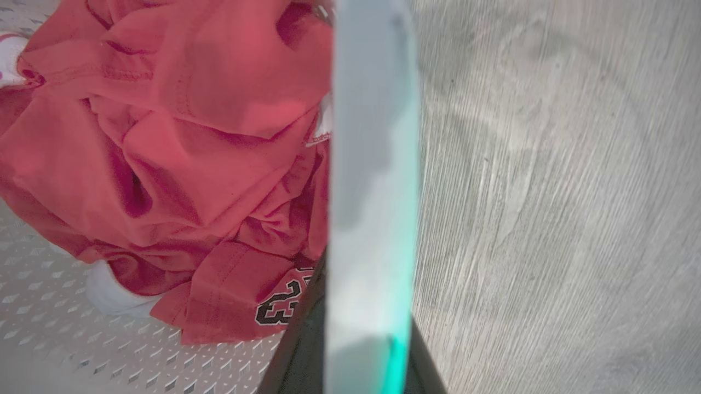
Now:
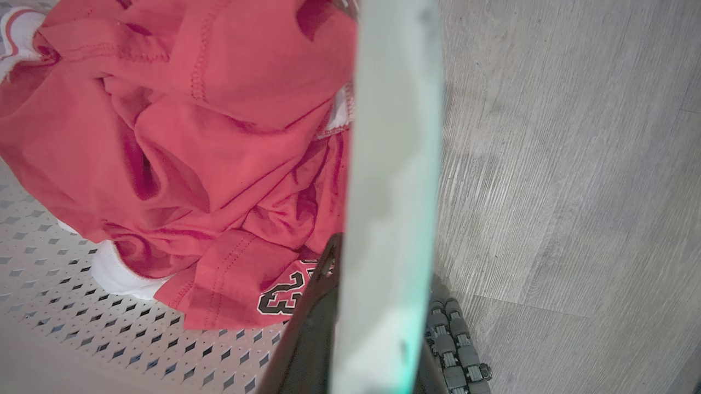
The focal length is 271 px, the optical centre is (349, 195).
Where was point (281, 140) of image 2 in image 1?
moved
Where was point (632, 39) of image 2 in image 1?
out of view
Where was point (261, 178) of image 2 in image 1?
moved
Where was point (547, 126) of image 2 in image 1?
[620, 220]
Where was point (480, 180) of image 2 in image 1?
[503, 312]
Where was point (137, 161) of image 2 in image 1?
moved
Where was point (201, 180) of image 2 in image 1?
moved
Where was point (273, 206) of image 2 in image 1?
moved
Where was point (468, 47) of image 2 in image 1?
[459, 98]
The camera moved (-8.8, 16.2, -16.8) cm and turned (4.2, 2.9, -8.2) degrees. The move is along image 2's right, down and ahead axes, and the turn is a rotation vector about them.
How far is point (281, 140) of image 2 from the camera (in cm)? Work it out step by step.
Match in image 1: it moved, so can't triangulate
Depth by eye ≈ 14.0 cm
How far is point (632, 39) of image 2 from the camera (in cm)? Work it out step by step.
Match in image 1: out of view, so can't triangulate
Depth by eye ≈ 34.3 cm
